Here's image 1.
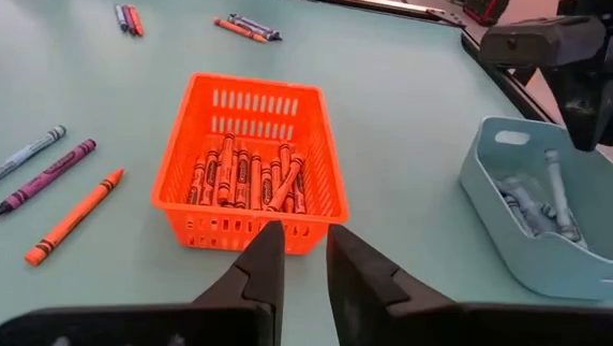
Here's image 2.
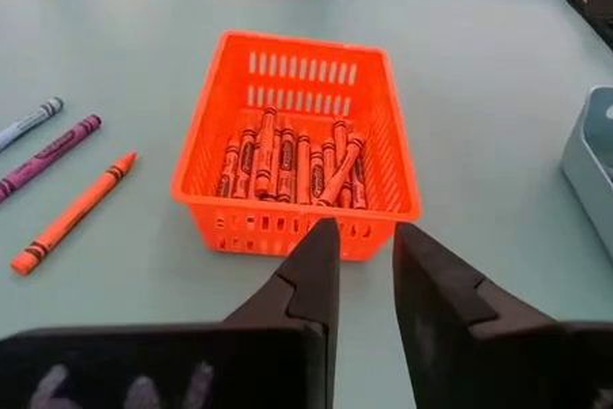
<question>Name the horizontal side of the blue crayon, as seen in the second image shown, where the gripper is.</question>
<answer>right</answer>
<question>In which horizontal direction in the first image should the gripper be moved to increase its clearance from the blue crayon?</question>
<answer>right</answer>
